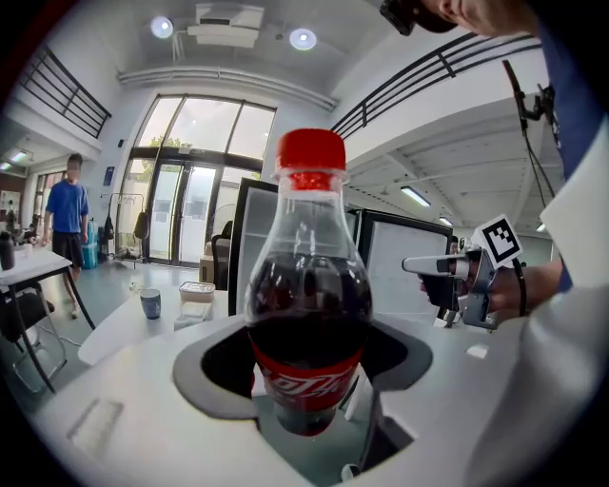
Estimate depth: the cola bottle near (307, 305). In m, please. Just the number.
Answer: 0.06
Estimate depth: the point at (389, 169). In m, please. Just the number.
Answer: 2.24
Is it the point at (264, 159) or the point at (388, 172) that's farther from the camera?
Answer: point at (264, 159)
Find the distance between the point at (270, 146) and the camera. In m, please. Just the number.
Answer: 2.88
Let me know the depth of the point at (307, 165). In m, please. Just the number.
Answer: 0.07
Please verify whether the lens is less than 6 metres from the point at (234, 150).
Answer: Yes.
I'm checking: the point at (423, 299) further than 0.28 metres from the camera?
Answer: Yes.
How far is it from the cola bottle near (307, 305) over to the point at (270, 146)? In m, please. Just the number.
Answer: 3.68
